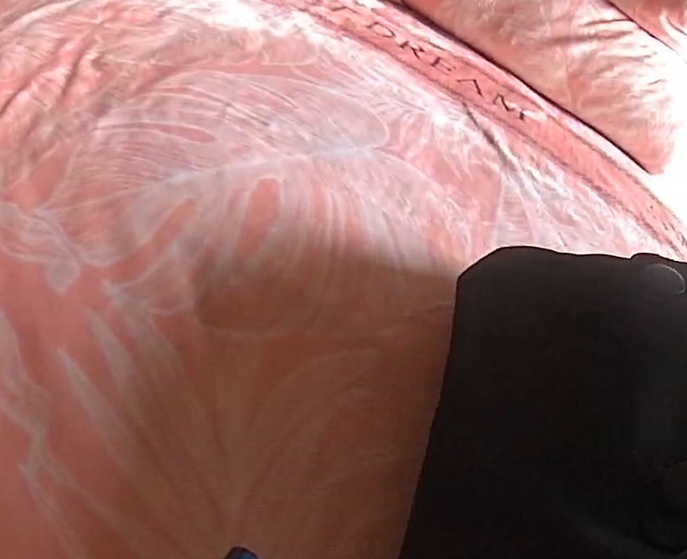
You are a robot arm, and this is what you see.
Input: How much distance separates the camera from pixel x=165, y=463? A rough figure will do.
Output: It's roughly 17 cm from the lens.
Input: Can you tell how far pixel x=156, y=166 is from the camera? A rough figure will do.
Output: I'd say 27 cm.
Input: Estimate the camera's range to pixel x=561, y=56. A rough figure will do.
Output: Estimated at 56 cm.
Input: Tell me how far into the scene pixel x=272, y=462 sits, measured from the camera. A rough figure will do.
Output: Roughly 19 cm from the viewpoint.
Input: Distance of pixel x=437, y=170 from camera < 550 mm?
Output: Yes
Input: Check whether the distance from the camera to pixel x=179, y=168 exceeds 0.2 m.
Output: Yes
